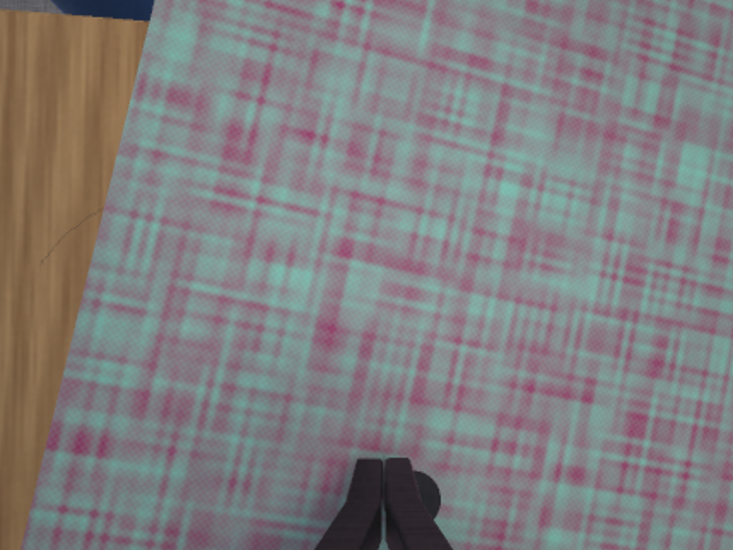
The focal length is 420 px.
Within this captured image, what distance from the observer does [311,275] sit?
16.0 centimetres

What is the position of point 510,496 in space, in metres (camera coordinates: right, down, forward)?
(0.058, 0.089, 0.162)

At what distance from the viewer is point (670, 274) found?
0.169m

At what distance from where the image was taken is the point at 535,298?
165 mm

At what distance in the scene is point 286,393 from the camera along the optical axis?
6.23 inches

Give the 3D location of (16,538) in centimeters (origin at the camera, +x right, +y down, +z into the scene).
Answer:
(-12.1, 9.2, 15.2)

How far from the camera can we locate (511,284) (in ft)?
0.541

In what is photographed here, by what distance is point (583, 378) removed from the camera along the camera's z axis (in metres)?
0.166

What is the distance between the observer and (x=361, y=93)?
0.163 m

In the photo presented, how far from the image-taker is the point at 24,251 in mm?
155

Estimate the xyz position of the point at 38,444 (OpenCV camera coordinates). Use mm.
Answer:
(-115, 60, 153)

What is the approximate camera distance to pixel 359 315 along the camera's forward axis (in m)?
0.161

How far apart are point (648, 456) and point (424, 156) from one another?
0.513ft
